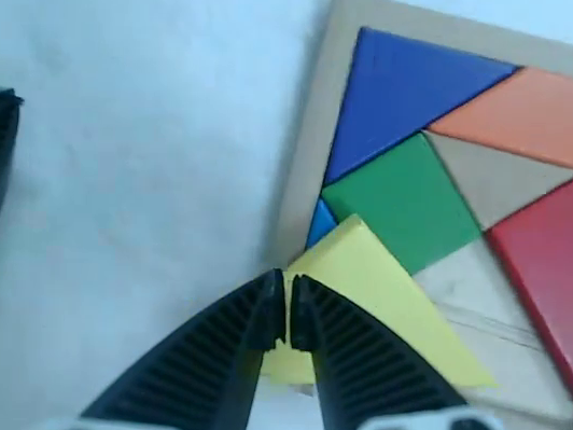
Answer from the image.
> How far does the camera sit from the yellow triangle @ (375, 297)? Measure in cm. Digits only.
15.0
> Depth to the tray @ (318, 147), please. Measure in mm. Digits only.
151
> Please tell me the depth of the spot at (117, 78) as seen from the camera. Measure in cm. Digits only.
16.5
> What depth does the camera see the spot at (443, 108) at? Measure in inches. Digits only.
5.8
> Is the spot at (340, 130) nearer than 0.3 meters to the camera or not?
yes
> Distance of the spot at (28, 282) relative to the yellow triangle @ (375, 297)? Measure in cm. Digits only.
11.8
